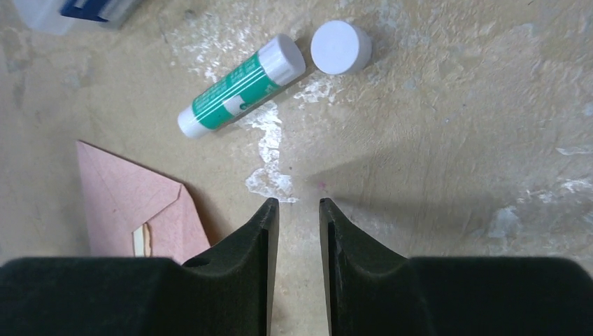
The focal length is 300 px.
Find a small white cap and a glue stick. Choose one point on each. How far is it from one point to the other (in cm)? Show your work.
Small white cap: pixel (340, 43), depth: about 11.3 cm
Glue stick: pixel (273, 68), depth: about 12.7 cm
Offset in the image plane: about 2.7 cm
Depth offset = 12.7 - 11.3 = 1.4 cm
Distance = sqrt(offset in the image plane^2 + depth offset^2) = sqrt(2.7^2 + 1.4^2) = 3.0 cm
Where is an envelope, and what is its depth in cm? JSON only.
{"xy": [136, 202], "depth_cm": 22.7}
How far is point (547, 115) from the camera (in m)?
0.11
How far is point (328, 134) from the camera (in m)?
0.15
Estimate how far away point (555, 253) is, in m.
0.12
